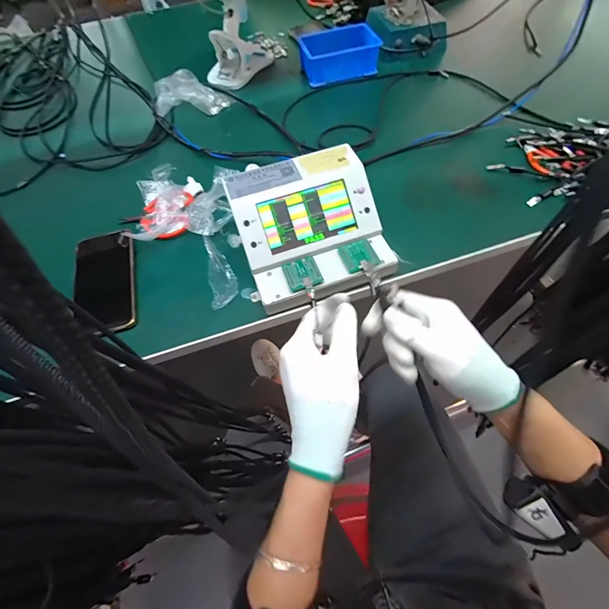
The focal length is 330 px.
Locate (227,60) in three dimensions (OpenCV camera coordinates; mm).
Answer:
(-158, -500, 683)

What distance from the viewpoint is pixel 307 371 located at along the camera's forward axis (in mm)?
270

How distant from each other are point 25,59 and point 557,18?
111.7 cm

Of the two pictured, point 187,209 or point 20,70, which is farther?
point 20,70

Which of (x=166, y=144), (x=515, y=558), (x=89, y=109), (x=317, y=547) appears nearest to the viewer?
(x=317, y=547)

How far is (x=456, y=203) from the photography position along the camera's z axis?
50.4 cm

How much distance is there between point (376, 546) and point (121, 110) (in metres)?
0.852

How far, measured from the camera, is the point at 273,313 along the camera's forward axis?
0.395 meters

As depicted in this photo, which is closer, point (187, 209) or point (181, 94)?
point (187, 209)

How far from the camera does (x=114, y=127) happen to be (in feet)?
1.993

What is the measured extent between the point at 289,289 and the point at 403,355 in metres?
0.148

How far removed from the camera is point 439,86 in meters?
0.656

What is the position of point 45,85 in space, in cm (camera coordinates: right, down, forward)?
(-53.0, -44.9, 68.2)

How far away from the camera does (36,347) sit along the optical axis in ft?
1.670

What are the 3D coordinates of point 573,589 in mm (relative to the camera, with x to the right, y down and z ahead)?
(422, 446, 522)

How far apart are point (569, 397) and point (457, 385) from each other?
1.000 meters

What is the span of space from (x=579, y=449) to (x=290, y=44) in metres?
0.863

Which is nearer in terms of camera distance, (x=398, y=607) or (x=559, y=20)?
(x=398, y=607)

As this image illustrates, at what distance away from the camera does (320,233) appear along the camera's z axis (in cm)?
40.6

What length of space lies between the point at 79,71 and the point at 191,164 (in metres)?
0.427

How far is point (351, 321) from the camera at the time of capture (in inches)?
11.41

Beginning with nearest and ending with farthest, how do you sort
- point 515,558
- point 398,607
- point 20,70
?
1. point 398,607
2. point 515,558
3. point 20,70

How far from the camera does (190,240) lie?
1.484ft
